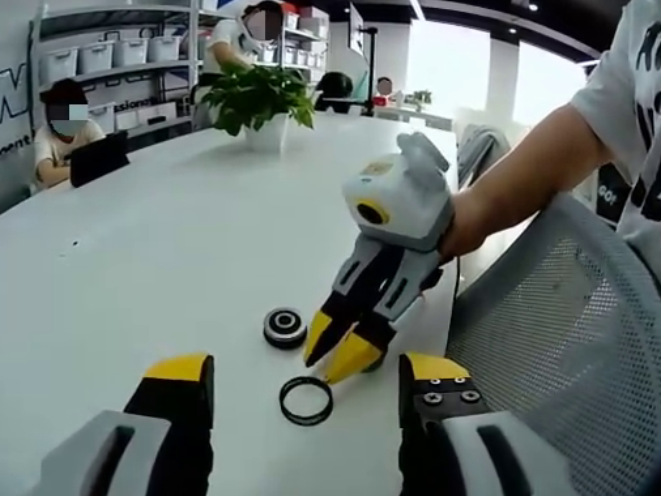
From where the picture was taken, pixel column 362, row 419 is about 20cm away.
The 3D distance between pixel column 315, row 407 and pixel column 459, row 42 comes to 591cm.
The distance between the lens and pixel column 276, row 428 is 19cm.
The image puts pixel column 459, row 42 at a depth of 375cm.
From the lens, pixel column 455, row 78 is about 412cm away.
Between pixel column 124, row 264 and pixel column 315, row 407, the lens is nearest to pixel column 315, row 407.
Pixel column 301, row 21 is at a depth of 322cm.
